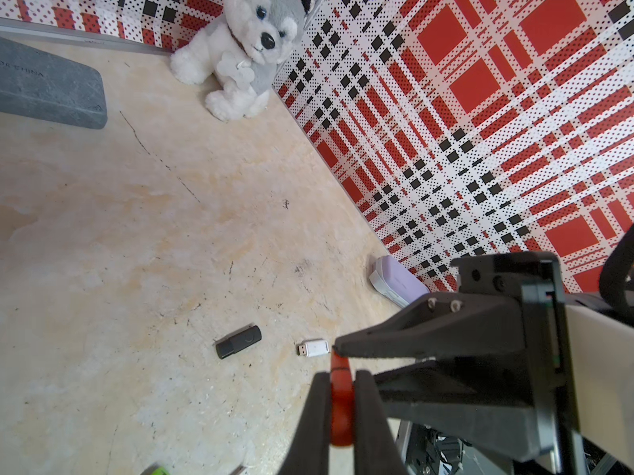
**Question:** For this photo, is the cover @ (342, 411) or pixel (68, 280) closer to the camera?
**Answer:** cover @ (342, 411)

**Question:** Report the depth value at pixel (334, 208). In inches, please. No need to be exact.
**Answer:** 24

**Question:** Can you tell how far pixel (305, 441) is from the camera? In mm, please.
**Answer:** 65

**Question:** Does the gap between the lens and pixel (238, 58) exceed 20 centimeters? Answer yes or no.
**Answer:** Yes.

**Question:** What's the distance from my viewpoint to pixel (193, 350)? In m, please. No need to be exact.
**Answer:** 0.31

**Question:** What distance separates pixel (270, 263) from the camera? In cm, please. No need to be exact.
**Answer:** 42

